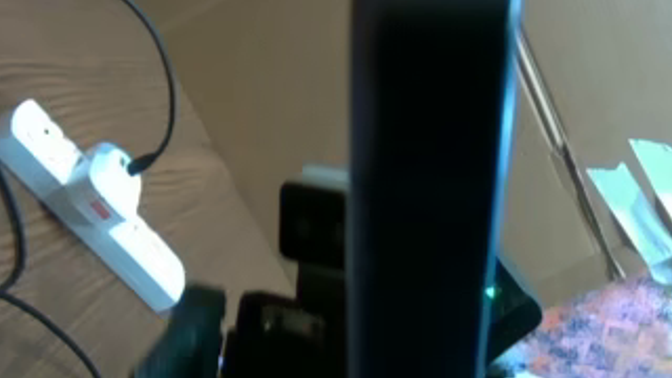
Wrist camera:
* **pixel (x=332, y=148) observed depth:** 0.98 meters
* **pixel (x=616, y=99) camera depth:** 0.93 meters
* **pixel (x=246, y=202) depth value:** 0.99 meters
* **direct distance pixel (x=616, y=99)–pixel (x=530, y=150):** 0.13 meters
